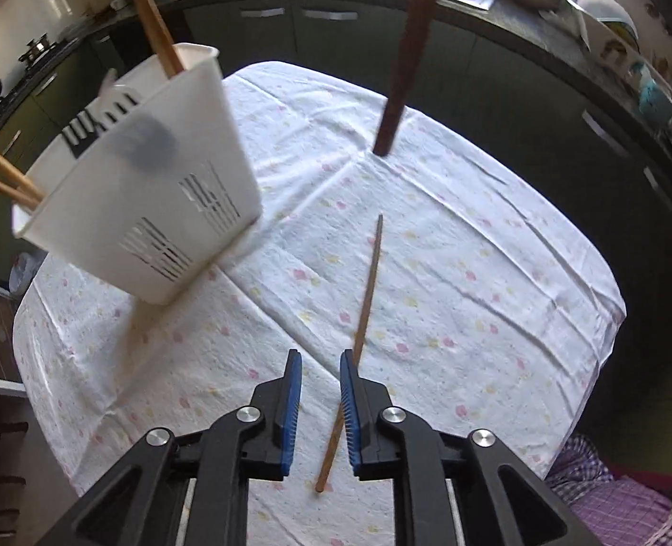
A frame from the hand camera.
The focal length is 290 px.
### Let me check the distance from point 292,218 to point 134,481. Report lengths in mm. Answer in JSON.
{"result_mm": 229}

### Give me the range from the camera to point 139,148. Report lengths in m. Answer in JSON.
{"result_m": 0.115}

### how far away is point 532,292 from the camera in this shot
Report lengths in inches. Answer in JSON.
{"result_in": 8.9}

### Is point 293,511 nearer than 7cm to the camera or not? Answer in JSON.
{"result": false}

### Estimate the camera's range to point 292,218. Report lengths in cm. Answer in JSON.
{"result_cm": 25.3}

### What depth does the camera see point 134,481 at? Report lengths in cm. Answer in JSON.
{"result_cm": 4.7}

